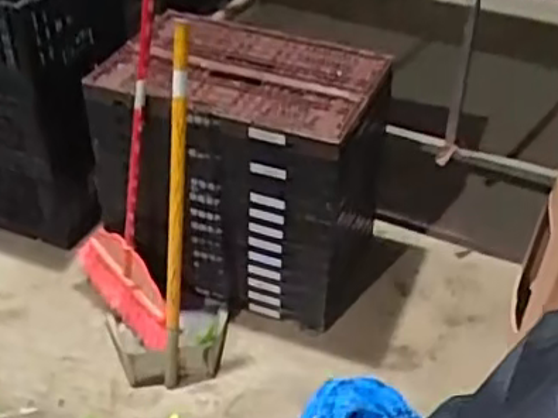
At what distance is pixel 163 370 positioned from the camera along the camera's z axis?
1851 mm

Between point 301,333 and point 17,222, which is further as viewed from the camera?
point 17,222

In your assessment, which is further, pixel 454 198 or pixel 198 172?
pixel 454 198

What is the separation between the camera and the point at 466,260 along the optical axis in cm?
230.0

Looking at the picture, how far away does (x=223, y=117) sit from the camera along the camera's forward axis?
1668 mm

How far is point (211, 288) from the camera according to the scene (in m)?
2.016

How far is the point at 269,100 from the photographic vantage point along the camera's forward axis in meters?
1.722

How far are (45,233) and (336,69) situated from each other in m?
0.974

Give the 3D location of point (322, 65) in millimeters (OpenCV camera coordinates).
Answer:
(103, -336, 1870)

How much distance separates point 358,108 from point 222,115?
0.328 meters

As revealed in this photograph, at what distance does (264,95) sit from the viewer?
1.749 metres

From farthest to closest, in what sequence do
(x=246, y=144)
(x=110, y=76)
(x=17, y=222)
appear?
(x=17, y=222), (x=110, y=76), (x=246, y=144)

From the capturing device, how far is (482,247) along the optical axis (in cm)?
234.2

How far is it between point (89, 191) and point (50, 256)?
0.942 feet

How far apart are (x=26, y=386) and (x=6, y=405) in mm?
61

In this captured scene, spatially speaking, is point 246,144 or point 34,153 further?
point 34,153

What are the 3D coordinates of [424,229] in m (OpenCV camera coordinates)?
(0.445, 0.063, 2.430)

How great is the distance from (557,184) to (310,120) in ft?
1.976

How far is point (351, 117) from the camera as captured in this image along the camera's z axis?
1.766m

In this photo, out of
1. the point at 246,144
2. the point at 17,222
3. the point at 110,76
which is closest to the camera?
the point at 246,144

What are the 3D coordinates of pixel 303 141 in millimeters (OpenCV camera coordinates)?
(50, -139, 1655)

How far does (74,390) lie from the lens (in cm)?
188.3

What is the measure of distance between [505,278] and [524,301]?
0.205 meters
